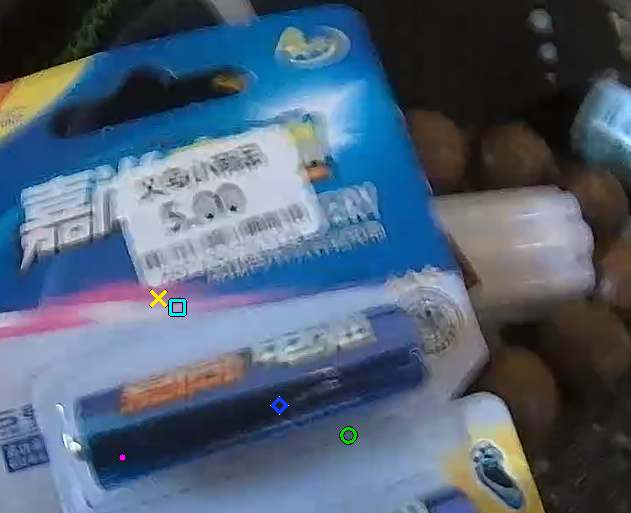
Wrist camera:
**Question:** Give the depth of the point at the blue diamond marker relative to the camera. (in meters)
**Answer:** Approx. 0.077 m.

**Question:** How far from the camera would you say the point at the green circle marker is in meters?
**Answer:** Approx. 0.080 m.

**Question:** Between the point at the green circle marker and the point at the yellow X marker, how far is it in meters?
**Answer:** Approx. 0.032 m.

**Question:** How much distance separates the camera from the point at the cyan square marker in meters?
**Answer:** Approx. 0.082 m.

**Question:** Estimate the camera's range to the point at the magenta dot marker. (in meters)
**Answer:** Approx. 0.071 m.

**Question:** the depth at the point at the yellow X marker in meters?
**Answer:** Approx. 0.082 m.

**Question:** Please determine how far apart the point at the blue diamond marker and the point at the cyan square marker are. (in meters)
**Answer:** Approx. 0.020 m.

